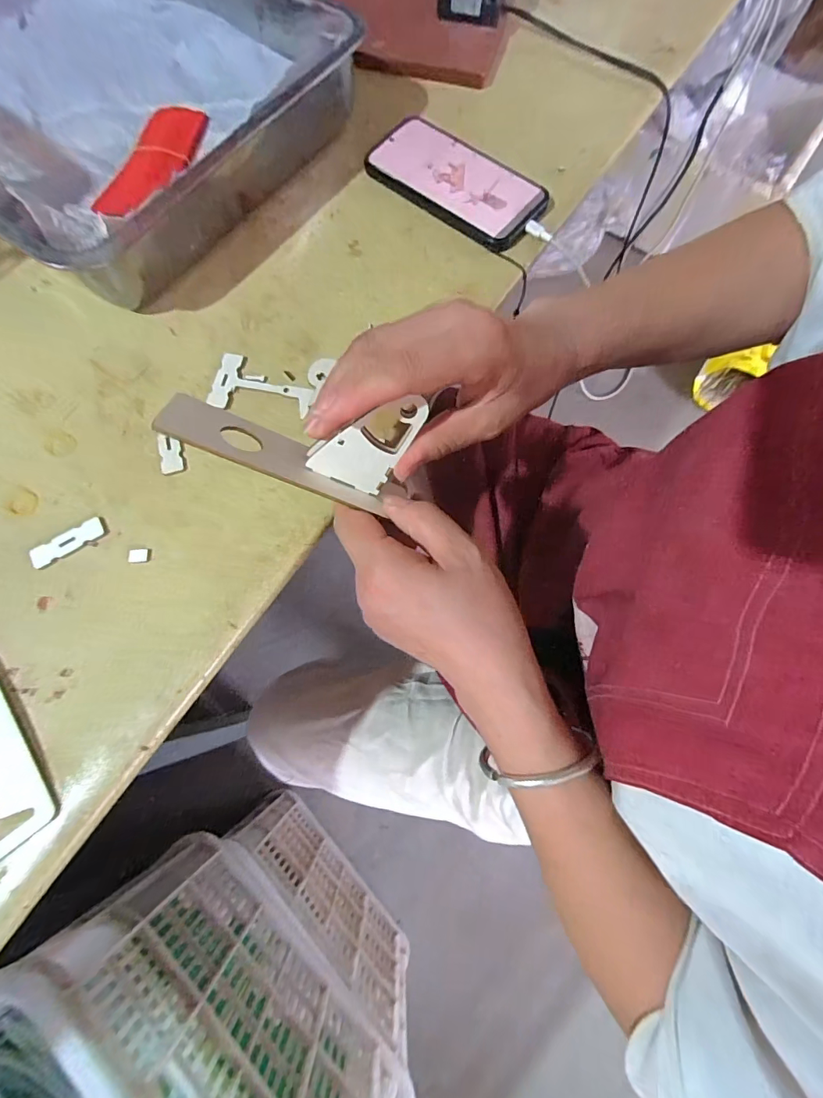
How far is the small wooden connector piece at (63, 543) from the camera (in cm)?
30.8
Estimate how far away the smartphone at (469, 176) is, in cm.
39.9
